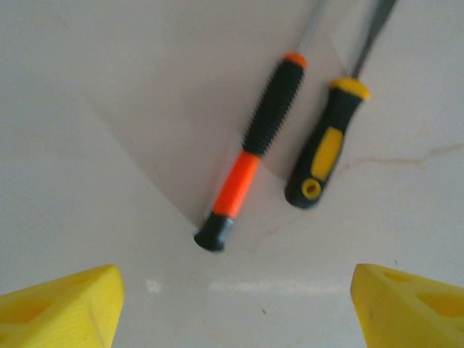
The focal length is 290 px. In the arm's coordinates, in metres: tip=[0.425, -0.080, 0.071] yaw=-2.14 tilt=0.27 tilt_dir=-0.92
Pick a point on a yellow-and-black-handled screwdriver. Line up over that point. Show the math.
Yellow-and-black-handled screwdriver: at (322, 145)
Spot straight below the gripper: (228, 232)
Offset right in the image ≈ 0.042 m
Offset up in the image ≈ 0.039 m
Image right, in the arm's axes = (cos(yaw), sin(yaw)) = (cos(-2.14), sin(-2.14)) = (-0.539, -0.842)
Image up, in the arm's axes = (-sin(yaw), cos(yaw)) = (0.842, -0.539)
Move = offset right × image right + offset up × image up = 0.042 × (-0.539, -0.842) + 0.039 × (0.842, -0.539) = (0.010, -0.056) m
Goal = tip + move = (0.425, -0.080) + (0.010, -0.056) = (0.435, -0.136) m
Distance to move = √(0.010² + (-0.056)²) = 0.057 m
Lined up before the move (within 0.02 m)? 0.057 ≥ 0.02, so no
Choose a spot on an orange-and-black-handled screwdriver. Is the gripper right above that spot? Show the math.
Orange-and-black-handled screwdriver: at (254, 152)
Spot straight below the gripper: (228, 232)
Offset right in the image ≈ 0.011 m
Offset up in the image ≈ 0.036 m
Image right, in the arm's axes = (cos(yaw), sin(yaw)) = (cos(-2.14), sin(-2.14)) = (-0.539, -0.842)
Image up, in the arm's axes = (-sin(yaw), cos(yaw)) = (0.842, -0.539)
Move = offset right × image right + offset up × image up = 0.011 × (-0.539, -0.842) + 0.036 × (0.842, -0.539) = (0.024, -0.029) m
Goal = tip + move = (0.425, -0.080) + (0.024, -0.029) = (0.449, -0.109) m
Distance to move = √(0.024² + (-0.029)²) = 0.038 m
Lined up (within 0.02 m)? 0.038 ≥ 0.02, so no
